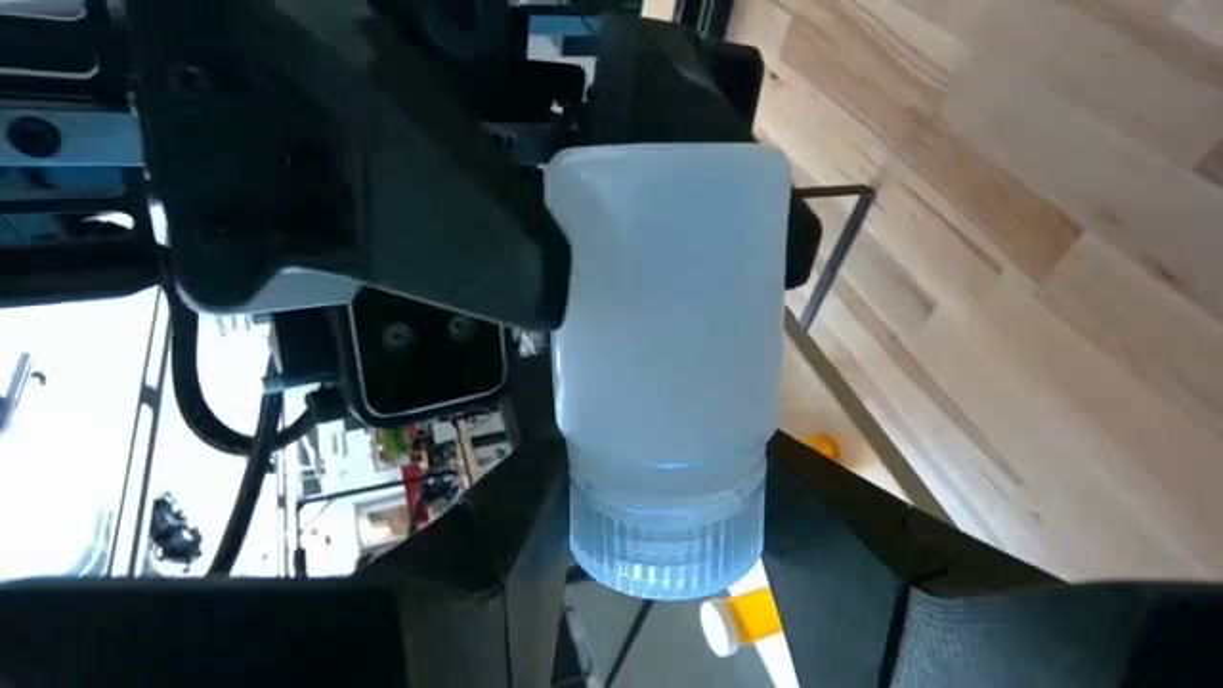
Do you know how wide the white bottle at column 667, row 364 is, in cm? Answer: 3.6 centimetres
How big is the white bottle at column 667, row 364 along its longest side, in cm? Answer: 7.0 centimetres
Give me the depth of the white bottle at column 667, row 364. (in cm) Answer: 9.1 centimetres
